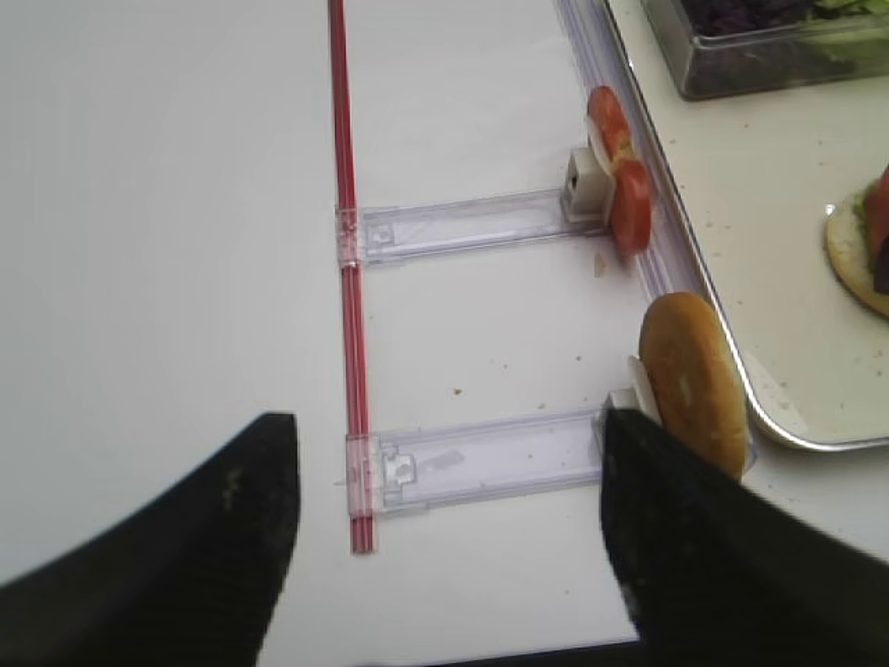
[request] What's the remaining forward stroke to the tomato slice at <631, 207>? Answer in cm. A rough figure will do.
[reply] 23
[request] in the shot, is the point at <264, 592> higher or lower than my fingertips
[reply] lower
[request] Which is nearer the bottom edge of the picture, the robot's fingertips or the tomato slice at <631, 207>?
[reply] the robot's fingertips
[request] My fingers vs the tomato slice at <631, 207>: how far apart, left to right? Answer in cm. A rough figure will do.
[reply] 9 to the right
